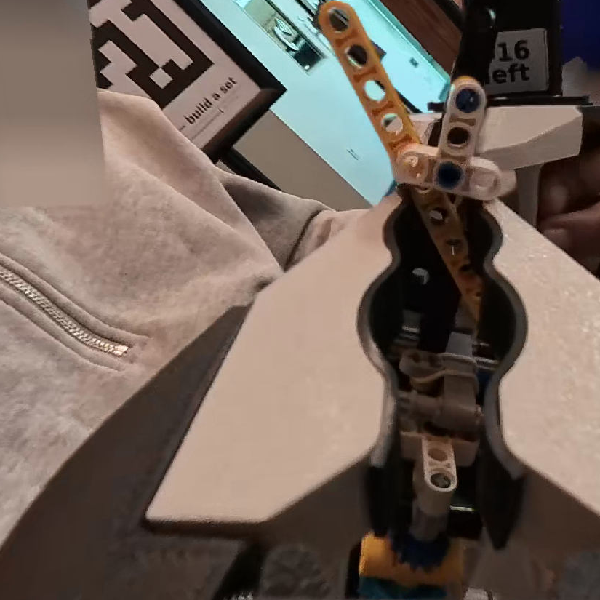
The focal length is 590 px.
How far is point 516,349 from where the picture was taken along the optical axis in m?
0.08

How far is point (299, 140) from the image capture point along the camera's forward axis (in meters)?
4.25

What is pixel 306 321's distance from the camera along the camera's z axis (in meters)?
0.09

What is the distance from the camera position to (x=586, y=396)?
0.240 ft

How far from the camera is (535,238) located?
0.10 meters

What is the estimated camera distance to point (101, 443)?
8.2 centimetres

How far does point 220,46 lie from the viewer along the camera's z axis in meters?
0.80

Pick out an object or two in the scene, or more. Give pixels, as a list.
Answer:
- yellow beam [368,79]
